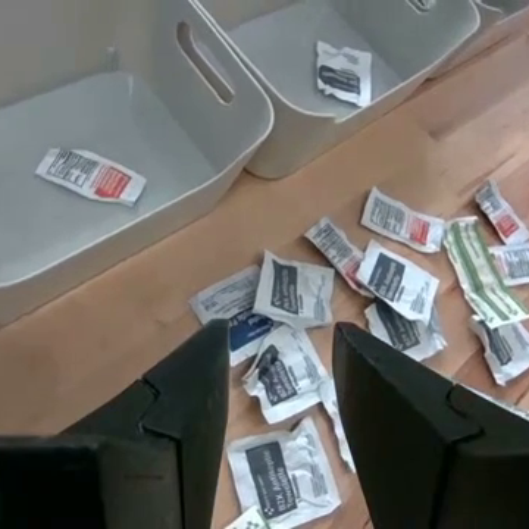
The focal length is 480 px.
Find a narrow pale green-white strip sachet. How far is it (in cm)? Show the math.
Location: (492, 300)
Opposite edges: (450, 221), (509, 323)
Apparent span = √((509 - 450)² + (323 - 221)²) = 118 px
Actual span ≈ 8.4 cm
Depth = focal length × actual span / apparent span = 480 × 8.4 / 118 = 34.2 cm
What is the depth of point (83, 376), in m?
0.254
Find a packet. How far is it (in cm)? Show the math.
Location: (284, 478)
Opposite edges: (236, 493), (327, 463)
Apparent span = √((327 - 236)² + (493 - 463)²) = 96 px
Actual span ≈ 5.4 cm
Depth = focal length × actual span / apparent span = 480 × 5.4 / 96 = 27.0 cm
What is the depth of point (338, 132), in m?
0.319
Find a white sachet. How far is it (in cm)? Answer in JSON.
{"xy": [296, 284], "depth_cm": 30.4}
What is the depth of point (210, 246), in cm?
30.2
